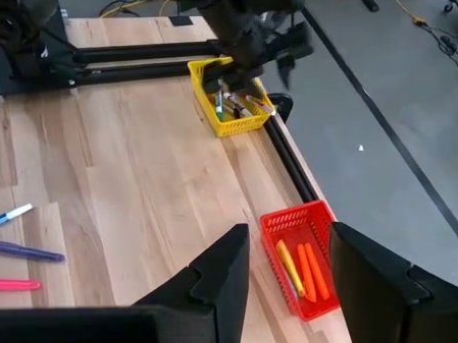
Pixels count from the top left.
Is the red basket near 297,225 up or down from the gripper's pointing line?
down
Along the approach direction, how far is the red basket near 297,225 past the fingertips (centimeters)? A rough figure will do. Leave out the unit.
38
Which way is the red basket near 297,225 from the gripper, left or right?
right
